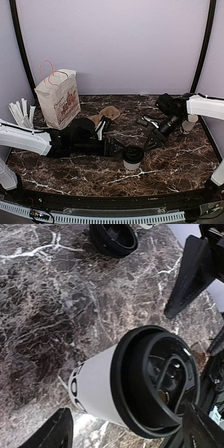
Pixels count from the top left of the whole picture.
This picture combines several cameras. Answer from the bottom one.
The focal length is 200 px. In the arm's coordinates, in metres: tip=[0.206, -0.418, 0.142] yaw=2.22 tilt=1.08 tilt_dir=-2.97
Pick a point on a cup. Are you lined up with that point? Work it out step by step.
Cup: at (97, 386)
Spot straight below the gripper: (48, 409)
Gap right in the picture: about 0.012 m
Gap up in the picture: about 0.021 m
Picture right, in the arm's axes = (cos(yaw), sin(yaw)) = (cos(2.22), sin(2.22)) = (-0.605, 0.797)
Picture up, in the arm's axes = (-sin(yaw), cos(yaw)) = (-0.797, -0.605)
Move = gap right * picture right + gap up * picture up = 0.012 * (-0.605, 0.797) + 0.021 * (-0.797, -0.605) = (-0.024, -0.003) m
Goal = tip + move = (0.206, -0.418) + (-0.024, -0.003) = (0.182, -0.421) m
Length of the move = sqrt((-0.024)^2 + (-0.003)^2) = 0.024 m
Lined up (within 0.02 m)? 0.024 >= 0.02, so no
